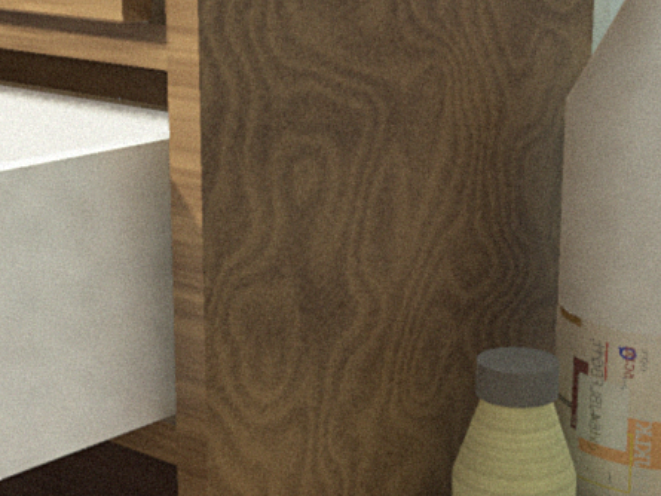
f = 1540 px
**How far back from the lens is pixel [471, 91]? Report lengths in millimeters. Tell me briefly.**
570 millimetres from the camera.

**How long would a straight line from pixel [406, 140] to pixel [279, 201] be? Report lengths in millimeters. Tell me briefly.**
Around 67 millimetres, point to point.

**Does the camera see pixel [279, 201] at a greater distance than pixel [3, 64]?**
no

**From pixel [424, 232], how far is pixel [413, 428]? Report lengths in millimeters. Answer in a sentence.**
I'd say 75 millimetres.

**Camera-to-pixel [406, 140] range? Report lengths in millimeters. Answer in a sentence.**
Pixel [406, 140] sits about 545 millimetres away.

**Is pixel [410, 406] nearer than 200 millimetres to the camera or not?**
no

